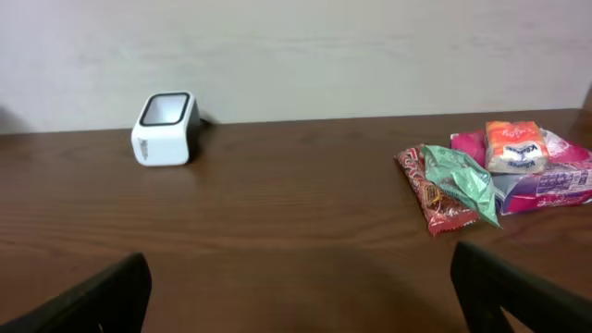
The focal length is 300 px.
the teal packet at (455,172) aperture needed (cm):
4.7
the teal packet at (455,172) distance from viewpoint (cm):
34.6
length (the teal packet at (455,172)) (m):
0.105
